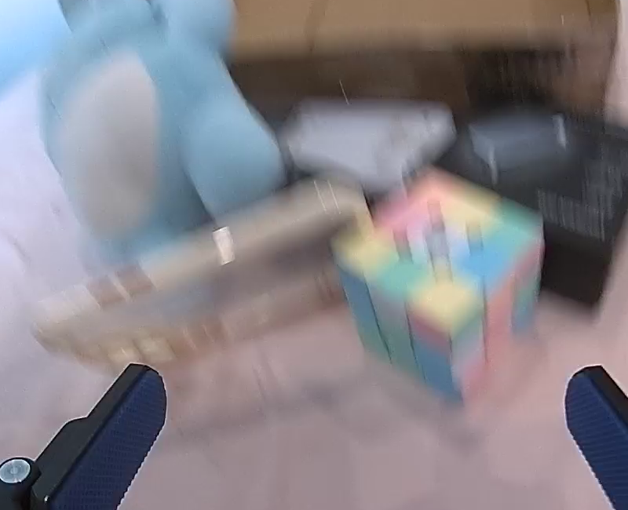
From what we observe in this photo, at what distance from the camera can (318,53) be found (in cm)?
26.8

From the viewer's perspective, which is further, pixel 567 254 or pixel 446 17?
pixel 446 17

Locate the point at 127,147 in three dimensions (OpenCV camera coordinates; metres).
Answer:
(-0.086, -0.048, 0.207)

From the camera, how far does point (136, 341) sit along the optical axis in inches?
8.32

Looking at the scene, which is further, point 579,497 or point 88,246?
point 88,246

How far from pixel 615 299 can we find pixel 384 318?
0.377 ft

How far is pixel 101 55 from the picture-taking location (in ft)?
0.67

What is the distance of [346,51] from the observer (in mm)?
261

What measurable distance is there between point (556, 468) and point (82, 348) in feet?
0.67

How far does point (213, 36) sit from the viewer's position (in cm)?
21.6

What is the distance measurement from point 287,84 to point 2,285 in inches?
10.78

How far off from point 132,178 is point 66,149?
0.128 ft

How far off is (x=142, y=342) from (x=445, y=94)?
0.731 feet

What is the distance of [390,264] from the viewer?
174 millimetres

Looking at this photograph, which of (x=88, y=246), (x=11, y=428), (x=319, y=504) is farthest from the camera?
(x=88, y=246)

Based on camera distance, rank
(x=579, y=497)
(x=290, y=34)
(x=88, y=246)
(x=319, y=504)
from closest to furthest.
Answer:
(x=579, y=497) → (x=319, y=504) → (x=88, y=246) → (x=290, y=34)

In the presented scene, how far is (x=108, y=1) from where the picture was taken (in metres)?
0.21

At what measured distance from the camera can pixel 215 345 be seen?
0.777ft

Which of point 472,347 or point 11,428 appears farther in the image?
point 11,428

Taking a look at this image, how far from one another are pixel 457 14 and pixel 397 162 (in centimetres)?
19.8

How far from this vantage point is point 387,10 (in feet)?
1.28

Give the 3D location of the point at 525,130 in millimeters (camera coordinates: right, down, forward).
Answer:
(110, -64, 228)

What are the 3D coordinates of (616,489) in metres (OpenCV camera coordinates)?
(0.058, 0.048, 0.074)
